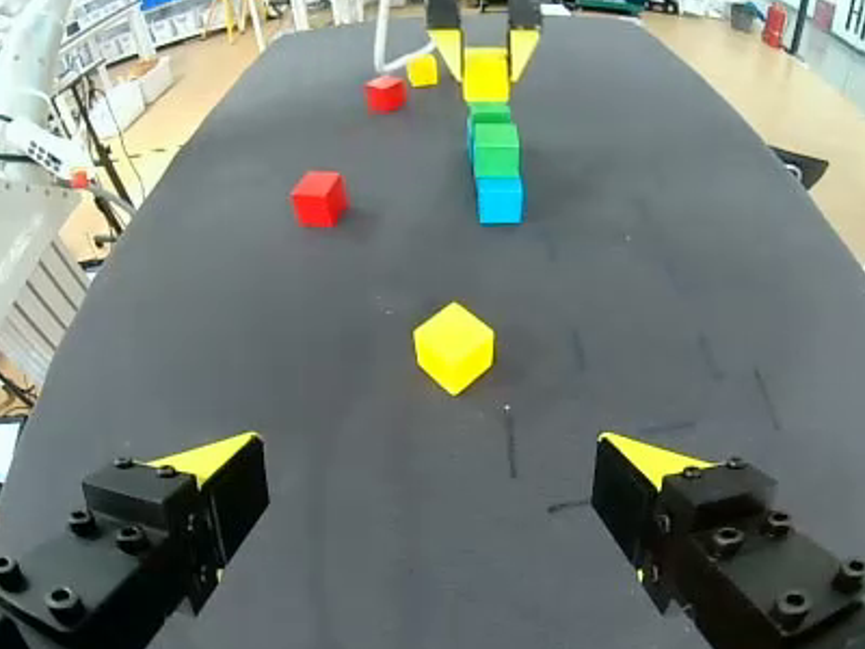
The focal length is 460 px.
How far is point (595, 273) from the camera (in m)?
0.291
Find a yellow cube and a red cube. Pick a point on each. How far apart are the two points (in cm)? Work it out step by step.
Yellow cube: at (455, 345), depth ≈ 22.4 cm
Red cube: at (318, 197), depth ≈ 32.0 cm
Difference across the image ≈ 13.4 cm
Depth difference = 32.0 - 22.4 = 9.6 cm
Distance = √(difference across the image² + depth difference²) = √(13.4² + 9.6²) = 16.5 cm
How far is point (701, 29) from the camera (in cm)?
309.5
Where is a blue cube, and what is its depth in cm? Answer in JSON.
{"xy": [498, 193], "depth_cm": 31.5}
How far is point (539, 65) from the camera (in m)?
0.538
